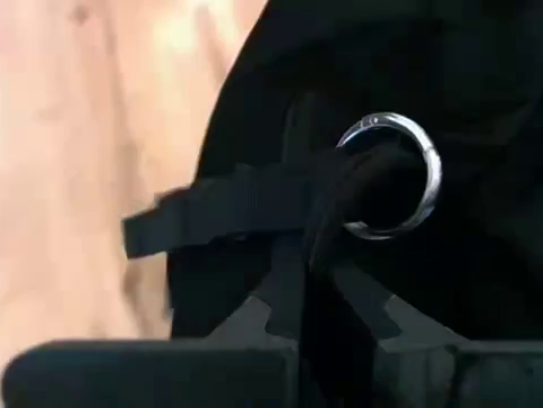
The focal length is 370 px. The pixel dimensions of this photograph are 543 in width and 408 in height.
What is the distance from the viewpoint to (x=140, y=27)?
15.48 inches

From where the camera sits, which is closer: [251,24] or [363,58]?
[363,58]

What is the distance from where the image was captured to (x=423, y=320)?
0.064 meters

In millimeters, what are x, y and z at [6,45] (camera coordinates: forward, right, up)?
(366, -265, 158)

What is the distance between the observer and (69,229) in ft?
1.026

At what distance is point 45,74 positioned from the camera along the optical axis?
1.183 feet

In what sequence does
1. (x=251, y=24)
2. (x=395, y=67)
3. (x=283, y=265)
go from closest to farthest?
(x=283, y=265)
(x=395, y=67)
(x=251, y=24)

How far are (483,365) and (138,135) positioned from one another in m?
0.358

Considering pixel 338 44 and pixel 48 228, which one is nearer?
pixel 338 44

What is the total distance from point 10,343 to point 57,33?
0.300m

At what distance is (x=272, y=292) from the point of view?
0.074 m

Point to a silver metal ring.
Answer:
(391,176)

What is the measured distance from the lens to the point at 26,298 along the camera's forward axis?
0.290 meters

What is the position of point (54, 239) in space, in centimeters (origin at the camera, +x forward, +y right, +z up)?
(30.9, -18.2, -3.0)

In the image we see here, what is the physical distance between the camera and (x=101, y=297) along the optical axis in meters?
0.298

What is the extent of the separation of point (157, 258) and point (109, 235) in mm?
47

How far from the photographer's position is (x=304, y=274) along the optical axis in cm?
8.5

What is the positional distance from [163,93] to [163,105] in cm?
1.5
